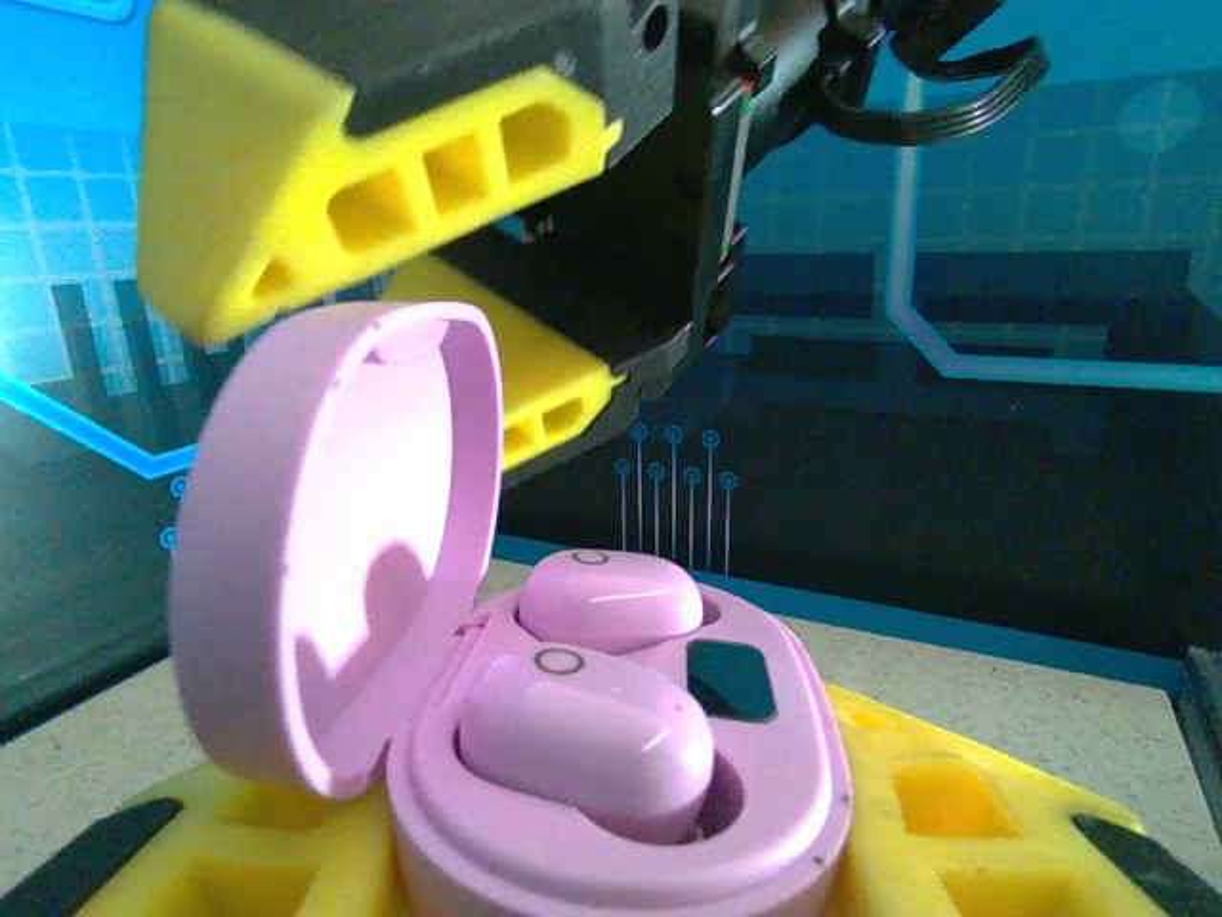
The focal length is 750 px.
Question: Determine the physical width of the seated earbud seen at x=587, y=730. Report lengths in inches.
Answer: ~0.5 in.

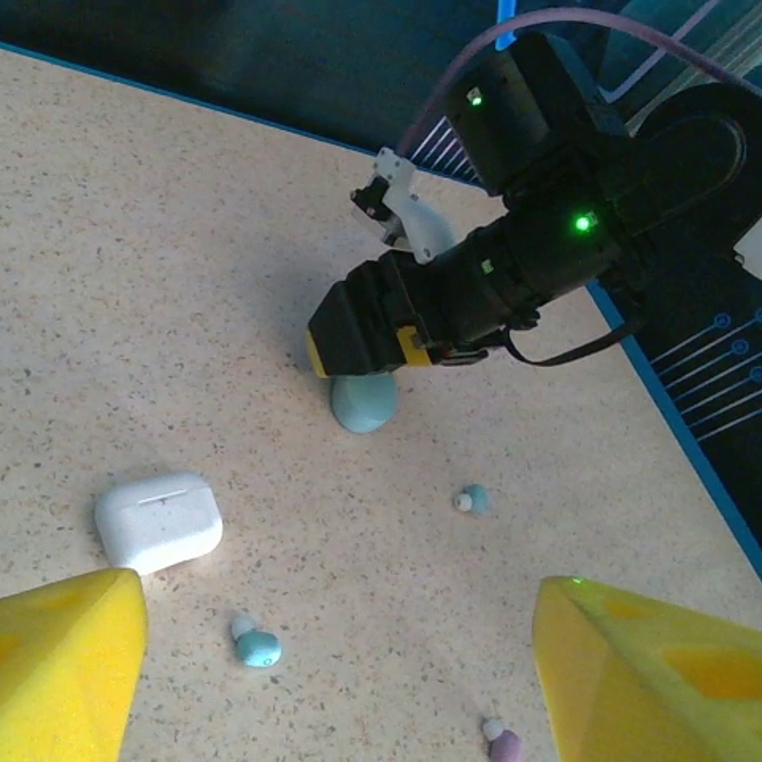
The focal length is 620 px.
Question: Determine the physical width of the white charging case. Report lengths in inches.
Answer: ~2.2 in.

